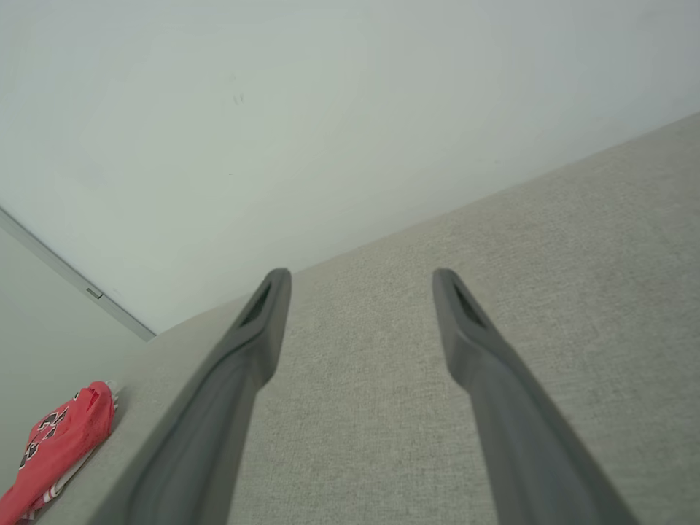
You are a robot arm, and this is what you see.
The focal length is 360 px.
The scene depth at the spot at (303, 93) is 541 mm.
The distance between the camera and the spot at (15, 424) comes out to 687 mm.
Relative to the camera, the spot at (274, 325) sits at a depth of 89 mm.
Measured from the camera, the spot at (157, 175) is 675 mm away.
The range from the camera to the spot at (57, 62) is 573 mm.
